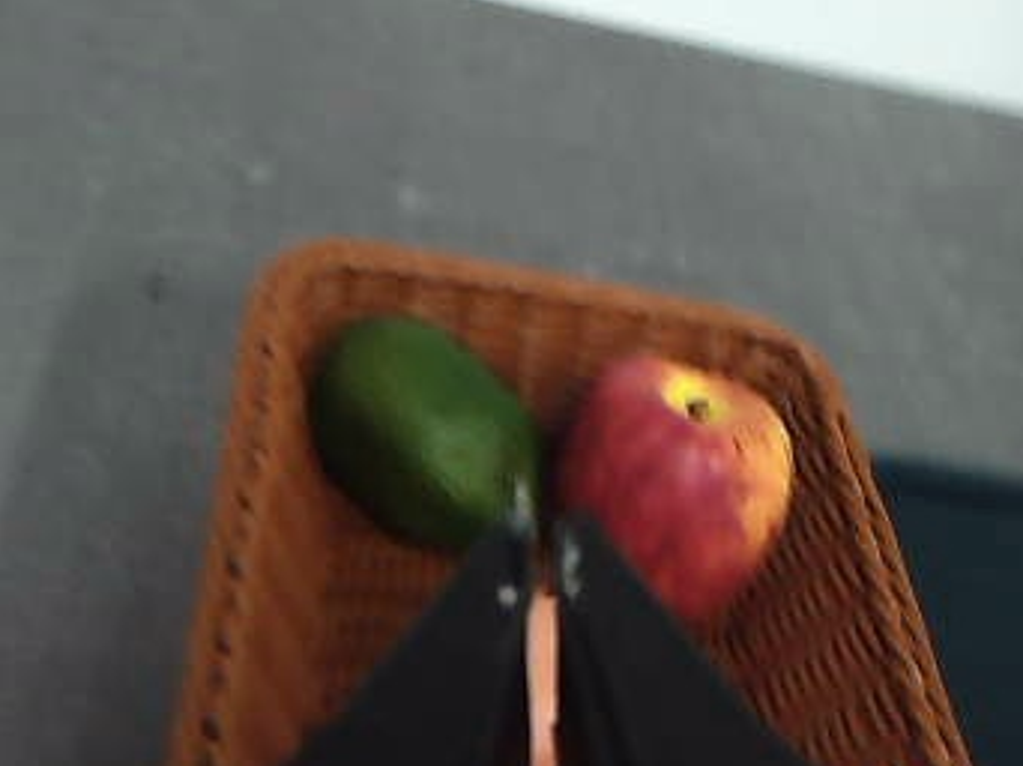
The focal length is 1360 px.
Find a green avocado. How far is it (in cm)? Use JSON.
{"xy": [420, 435], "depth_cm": 39.5}
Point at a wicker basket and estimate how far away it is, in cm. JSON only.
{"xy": [309, 590], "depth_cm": 38.3}
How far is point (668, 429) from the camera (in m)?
0.39
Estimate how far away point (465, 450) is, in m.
0.40
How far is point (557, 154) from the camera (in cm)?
63.5
